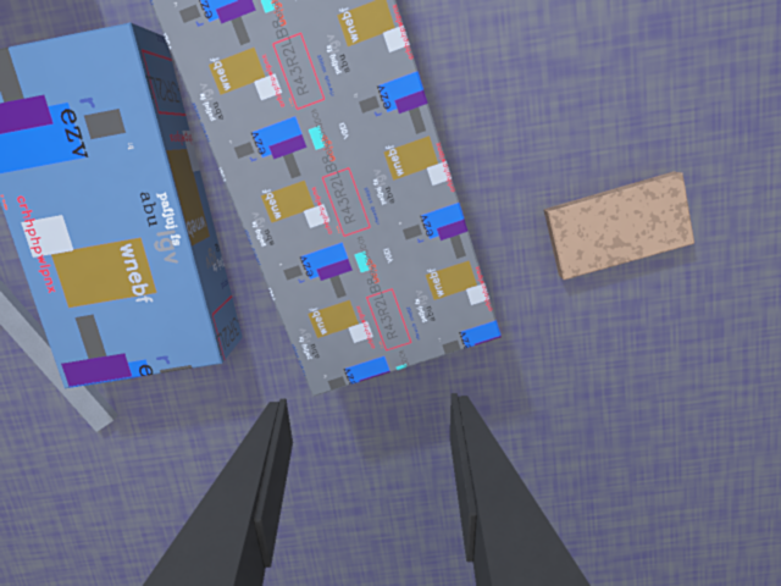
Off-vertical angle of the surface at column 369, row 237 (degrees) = 90
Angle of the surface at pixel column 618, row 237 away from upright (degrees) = 90
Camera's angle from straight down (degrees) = 15
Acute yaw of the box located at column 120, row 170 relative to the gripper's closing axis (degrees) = 82
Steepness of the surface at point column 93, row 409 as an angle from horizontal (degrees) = 1
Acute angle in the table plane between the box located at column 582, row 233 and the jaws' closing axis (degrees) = 15
